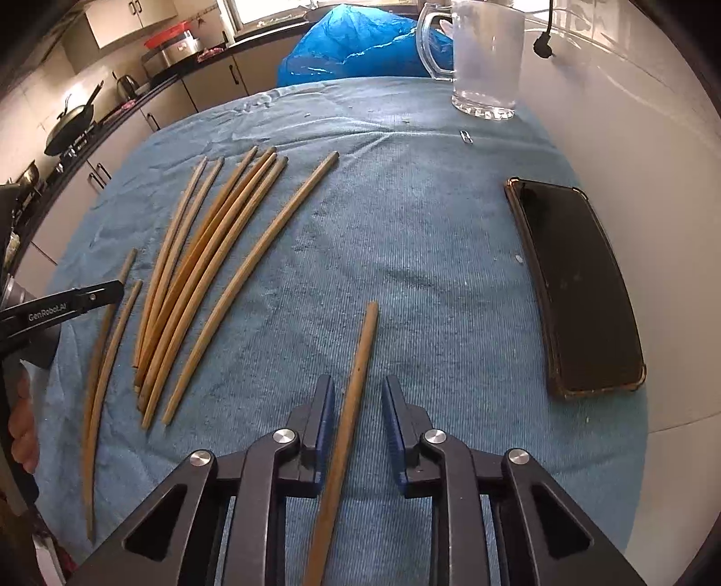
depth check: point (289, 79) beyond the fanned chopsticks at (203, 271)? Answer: yes
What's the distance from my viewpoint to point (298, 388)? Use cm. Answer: 13.4 centimetres
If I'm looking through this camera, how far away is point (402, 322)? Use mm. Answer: 142 millimetres
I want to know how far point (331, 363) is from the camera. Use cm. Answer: 13.7 centimetres
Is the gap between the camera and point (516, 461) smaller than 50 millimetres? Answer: no
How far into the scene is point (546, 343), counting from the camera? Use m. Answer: 0.123 metres
